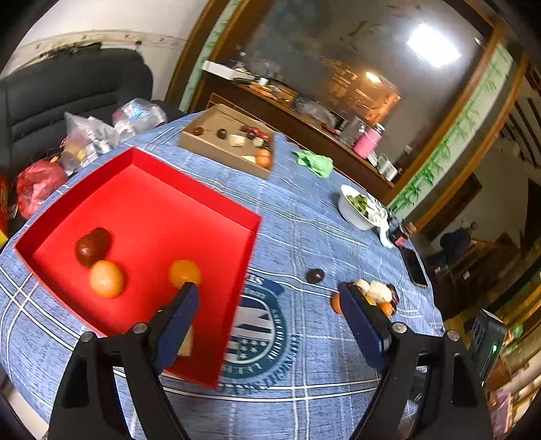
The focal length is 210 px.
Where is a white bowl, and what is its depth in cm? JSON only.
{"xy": [348, 211], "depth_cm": 49.6}
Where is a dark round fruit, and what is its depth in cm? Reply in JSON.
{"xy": [314, 275], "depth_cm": 30.0}
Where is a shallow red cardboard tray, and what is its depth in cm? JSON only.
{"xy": [160, 217], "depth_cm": 24.6}
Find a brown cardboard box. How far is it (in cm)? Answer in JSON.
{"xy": [218, 116], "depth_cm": 57.6}
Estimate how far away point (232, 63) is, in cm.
94.2
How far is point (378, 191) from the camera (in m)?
0.923
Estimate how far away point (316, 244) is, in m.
0.383
